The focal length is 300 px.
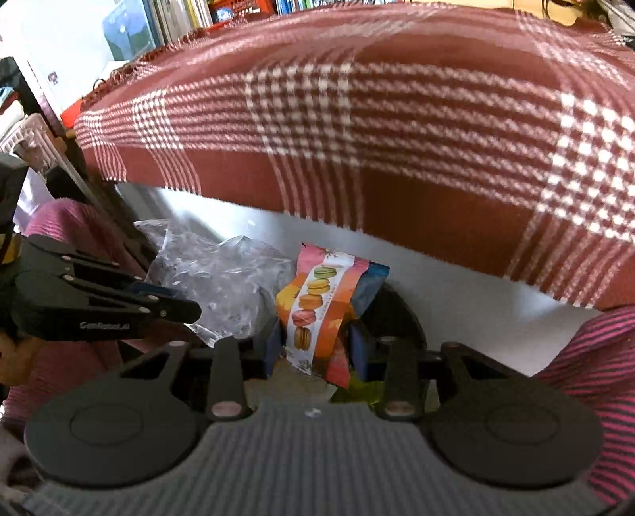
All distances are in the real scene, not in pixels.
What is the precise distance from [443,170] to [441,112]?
3.6 centimetres

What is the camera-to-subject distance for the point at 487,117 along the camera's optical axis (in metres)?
0.120

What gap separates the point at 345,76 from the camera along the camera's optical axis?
14.9 centimetres

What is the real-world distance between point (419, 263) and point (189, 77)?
0.310 m

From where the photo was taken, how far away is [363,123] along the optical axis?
6.39 inches

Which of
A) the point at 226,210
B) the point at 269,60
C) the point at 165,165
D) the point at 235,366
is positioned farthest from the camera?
the point at 226,210

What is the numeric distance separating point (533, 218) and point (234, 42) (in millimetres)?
427

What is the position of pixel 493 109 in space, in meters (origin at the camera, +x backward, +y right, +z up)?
(-0.115, 0.090, 0.072)

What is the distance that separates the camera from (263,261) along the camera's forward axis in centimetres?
19.8

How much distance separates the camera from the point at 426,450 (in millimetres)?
43

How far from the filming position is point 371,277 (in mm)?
155

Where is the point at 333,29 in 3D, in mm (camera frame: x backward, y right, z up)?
(-242, 21, 233)

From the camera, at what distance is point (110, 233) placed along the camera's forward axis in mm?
367

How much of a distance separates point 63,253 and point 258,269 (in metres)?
0.158

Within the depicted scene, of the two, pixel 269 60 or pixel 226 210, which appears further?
pixel 226 210

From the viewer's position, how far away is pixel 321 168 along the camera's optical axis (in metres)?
0.217

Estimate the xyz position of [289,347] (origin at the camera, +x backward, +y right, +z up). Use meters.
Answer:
(-0.136, -0.012, -0.044)

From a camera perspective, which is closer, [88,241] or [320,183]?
[320,183]

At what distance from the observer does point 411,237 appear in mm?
216

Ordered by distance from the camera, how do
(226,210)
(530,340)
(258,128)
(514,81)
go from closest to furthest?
(514,81)
(258,128)
(530,340)
(226,210)

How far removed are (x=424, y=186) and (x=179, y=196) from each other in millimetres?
502

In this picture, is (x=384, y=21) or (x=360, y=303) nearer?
(x=360, y=303)

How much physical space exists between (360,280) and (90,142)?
0.531 metres
